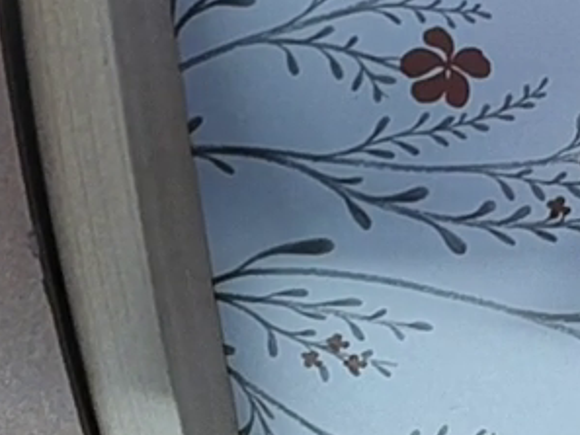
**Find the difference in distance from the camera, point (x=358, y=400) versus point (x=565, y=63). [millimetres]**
24 mm.

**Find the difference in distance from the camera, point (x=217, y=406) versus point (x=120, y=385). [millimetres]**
21 mm.

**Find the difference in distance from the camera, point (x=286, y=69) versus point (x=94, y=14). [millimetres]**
25 mm.

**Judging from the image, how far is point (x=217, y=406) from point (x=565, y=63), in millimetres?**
92 mm.

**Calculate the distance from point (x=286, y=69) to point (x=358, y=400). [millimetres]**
68 mm.

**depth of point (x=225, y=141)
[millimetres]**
126 mm.

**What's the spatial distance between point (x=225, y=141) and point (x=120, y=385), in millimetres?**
49 mm.

